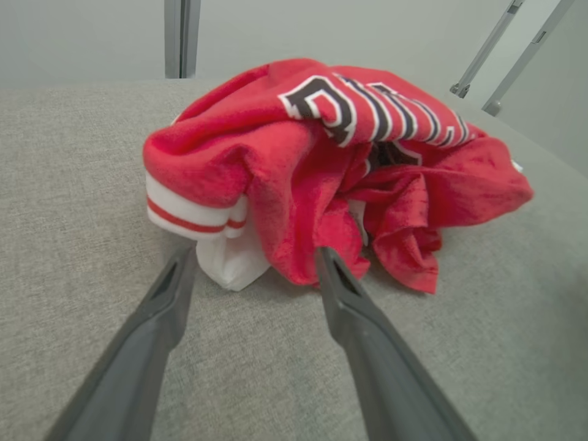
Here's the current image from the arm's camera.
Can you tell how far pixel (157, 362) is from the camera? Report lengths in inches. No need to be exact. 3
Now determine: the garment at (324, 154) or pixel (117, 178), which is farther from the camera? pixel (117, 178)
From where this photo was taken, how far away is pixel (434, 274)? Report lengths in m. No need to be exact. 0.18
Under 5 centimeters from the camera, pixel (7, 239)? no
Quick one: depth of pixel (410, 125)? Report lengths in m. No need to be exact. 0.13
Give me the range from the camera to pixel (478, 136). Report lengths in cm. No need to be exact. 18
